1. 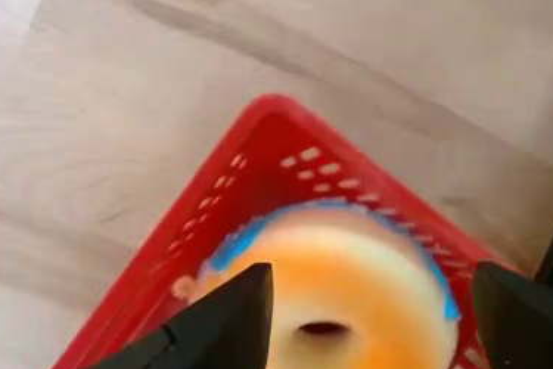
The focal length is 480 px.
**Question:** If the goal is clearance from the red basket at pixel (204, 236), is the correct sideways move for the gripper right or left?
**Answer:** Right.

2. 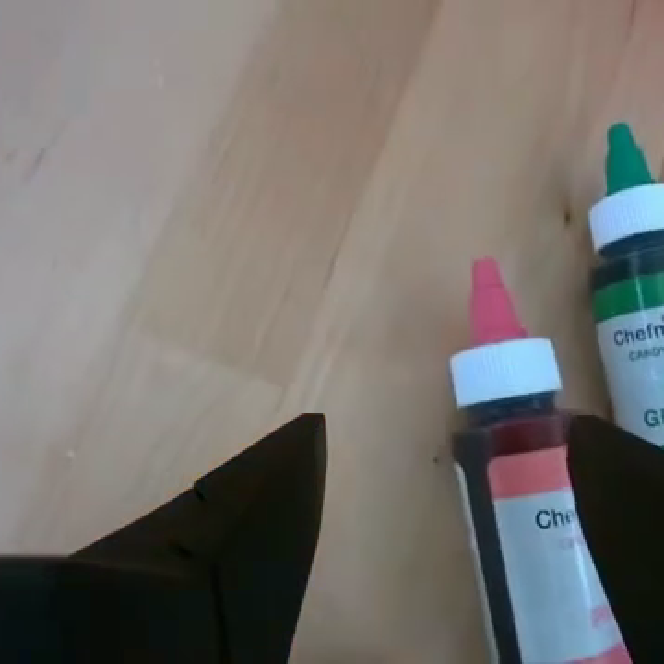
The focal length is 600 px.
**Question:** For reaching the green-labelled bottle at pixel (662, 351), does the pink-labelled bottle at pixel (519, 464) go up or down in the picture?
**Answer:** Up.

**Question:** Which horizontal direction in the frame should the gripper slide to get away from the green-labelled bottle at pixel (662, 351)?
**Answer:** Left.

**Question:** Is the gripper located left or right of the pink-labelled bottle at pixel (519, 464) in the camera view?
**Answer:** Left.

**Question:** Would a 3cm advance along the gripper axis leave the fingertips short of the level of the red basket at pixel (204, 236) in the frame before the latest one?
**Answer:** Yes.

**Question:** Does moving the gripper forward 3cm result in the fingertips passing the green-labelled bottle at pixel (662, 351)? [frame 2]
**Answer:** No.

